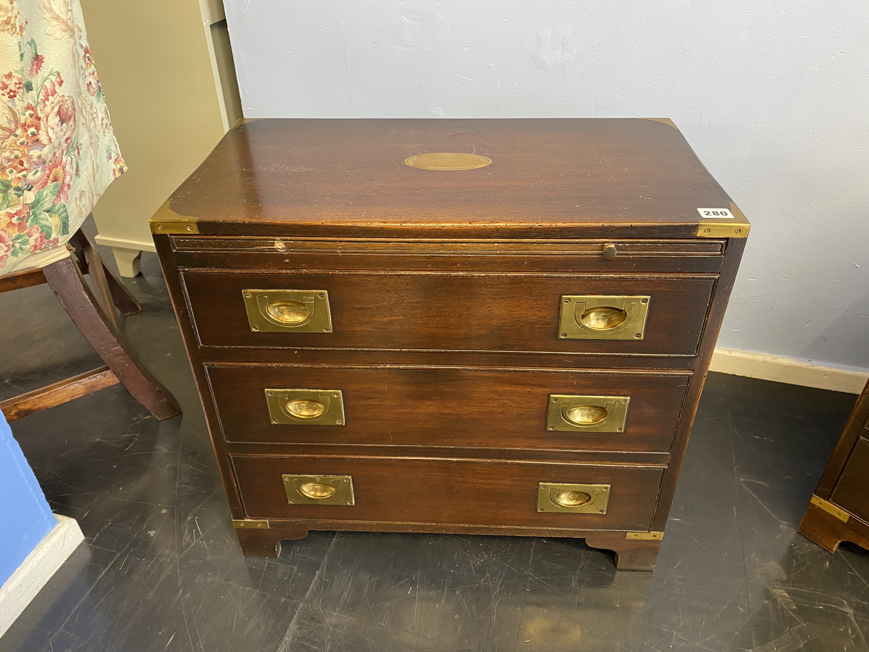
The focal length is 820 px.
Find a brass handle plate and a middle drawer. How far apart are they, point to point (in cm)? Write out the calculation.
Brass handle plate: at (288, 310), depth ≈ 94.1 cm
Middle drawer: at (448, 405), depth ≈ 99.9 cm
Difference across the image ≈ 21.9 cm
Depth difference = 99.9 − 94.1 = 5.8 cm
Total distance = √(difference across the image² + depth difference²) = √(21.9² + 5.8²) = 22.7 cm
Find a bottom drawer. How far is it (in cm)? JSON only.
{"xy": [449, 493], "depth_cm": 108.4}
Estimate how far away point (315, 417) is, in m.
1.013
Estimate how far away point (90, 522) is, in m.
1.217
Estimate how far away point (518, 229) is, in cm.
86.7
